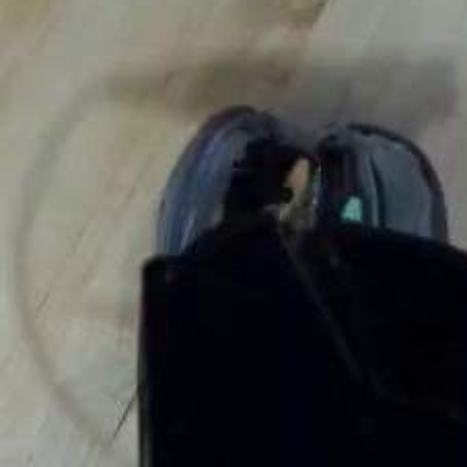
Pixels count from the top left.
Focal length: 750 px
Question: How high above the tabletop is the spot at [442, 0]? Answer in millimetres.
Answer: 0 mm

